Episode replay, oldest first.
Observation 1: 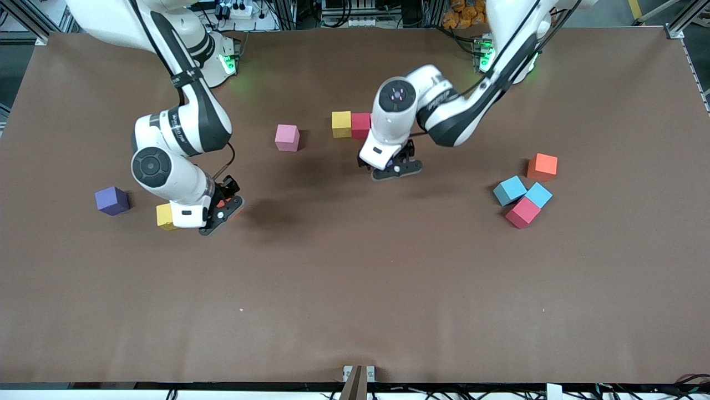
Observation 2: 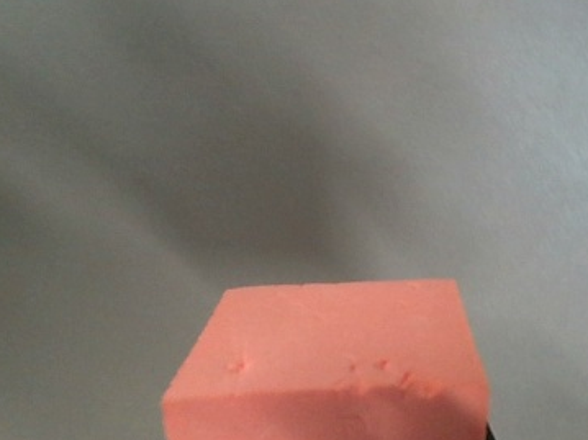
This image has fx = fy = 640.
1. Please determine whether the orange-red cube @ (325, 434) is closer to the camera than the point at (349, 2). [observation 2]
Yes
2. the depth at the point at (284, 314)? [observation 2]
157 mm
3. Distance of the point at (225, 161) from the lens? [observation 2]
280 mm
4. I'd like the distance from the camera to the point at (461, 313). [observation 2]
152 mm
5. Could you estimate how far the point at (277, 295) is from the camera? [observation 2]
170 mm
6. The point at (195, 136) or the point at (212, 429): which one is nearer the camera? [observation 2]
The point at (212, 429)
